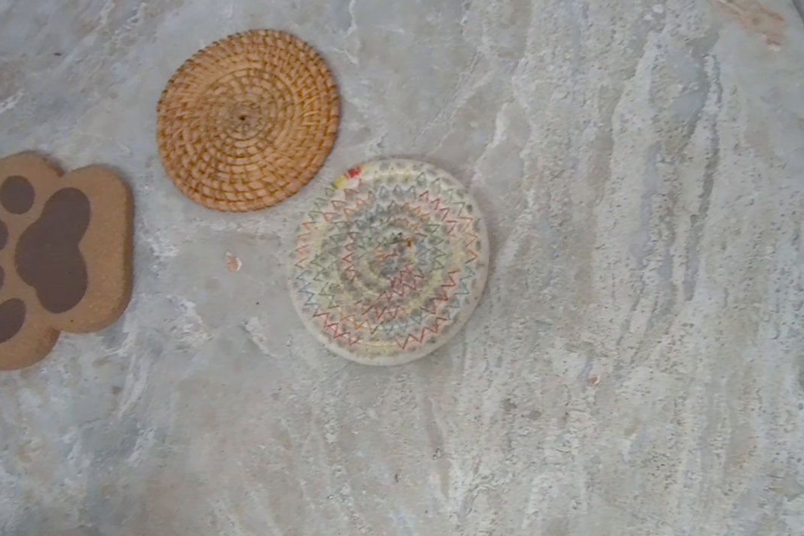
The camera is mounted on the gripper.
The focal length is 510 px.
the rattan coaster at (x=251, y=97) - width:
10.6 centimeters
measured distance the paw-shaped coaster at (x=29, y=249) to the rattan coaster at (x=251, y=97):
14.5 centimeters
